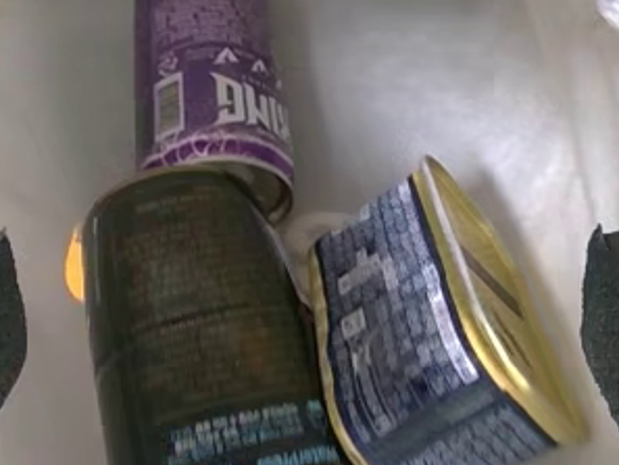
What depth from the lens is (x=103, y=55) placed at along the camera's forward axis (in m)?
0.373

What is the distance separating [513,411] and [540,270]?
3.65 inches

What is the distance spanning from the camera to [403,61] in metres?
0.353

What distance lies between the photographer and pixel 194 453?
0.204 meters

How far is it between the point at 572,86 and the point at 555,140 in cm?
3.0

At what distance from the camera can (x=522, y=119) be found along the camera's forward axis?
0.331 m

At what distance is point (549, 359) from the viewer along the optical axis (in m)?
0.255

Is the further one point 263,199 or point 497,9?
point 497,9

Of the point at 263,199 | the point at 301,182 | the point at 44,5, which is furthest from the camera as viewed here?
the point at 44,5

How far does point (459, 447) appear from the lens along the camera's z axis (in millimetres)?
217

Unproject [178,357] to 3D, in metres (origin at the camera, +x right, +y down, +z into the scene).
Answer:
(-0.034, 0.033, 0.221)

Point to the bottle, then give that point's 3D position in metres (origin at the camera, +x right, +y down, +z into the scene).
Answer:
[205, 365], at (-0.027, 0.035, 0.218)

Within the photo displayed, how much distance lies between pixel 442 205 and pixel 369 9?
0.516 feet

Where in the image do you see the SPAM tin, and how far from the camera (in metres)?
(415, 336), 0.222 metres

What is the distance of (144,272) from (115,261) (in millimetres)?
13

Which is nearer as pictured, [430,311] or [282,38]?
[430,311]

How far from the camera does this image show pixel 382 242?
24.7cm

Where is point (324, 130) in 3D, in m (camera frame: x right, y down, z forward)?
(0.006, -0.042, 0.337)

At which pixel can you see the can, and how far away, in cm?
(213,46), 30.4 cm

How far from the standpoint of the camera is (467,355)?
0.695ft
